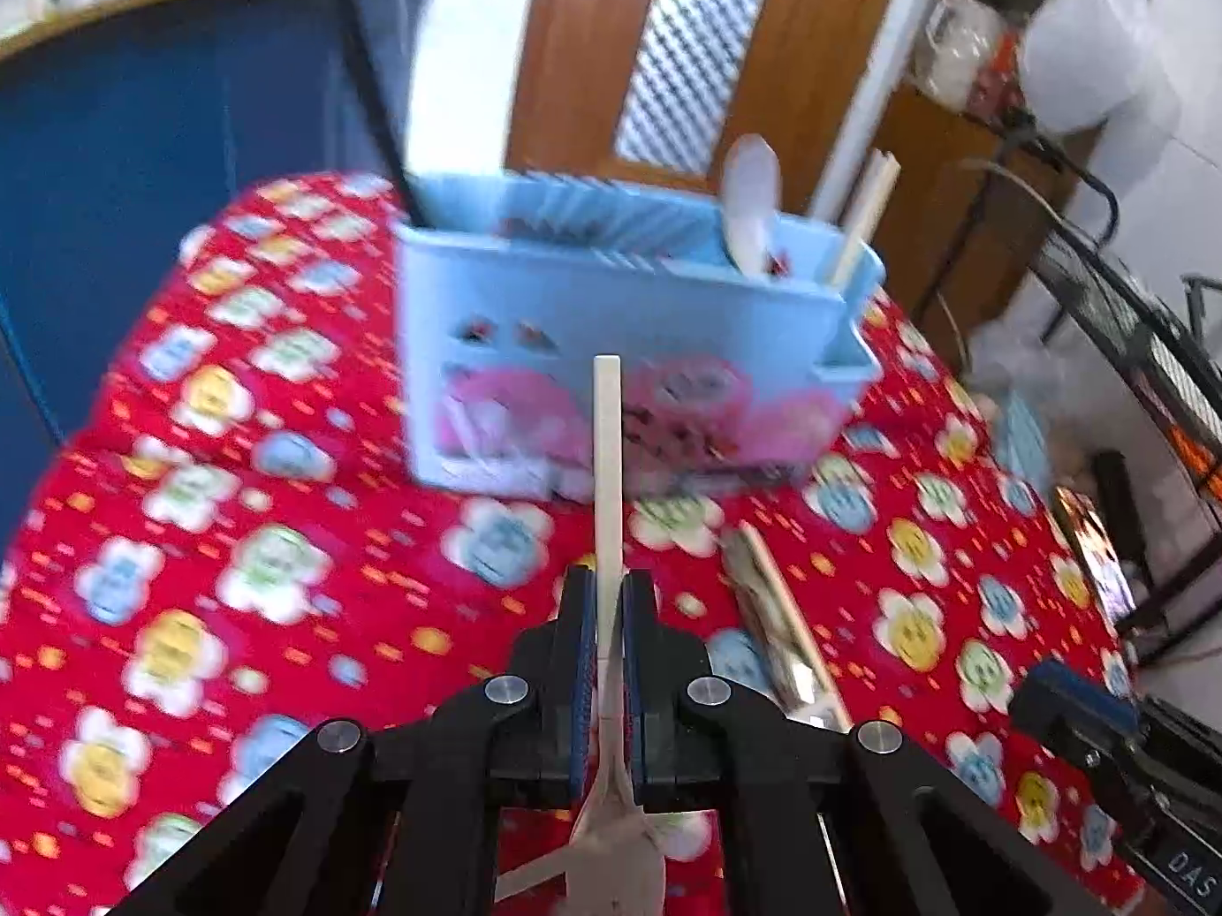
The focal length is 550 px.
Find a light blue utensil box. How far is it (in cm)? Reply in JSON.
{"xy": [525, 276], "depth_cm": 14.9}
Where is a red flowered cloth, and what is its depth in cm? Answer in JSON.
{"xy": [230, 568], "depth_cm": 16.0}
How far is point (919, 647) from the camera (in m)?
0.20
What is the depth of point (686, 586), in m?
0.20
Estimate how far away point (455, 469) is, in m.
0.20
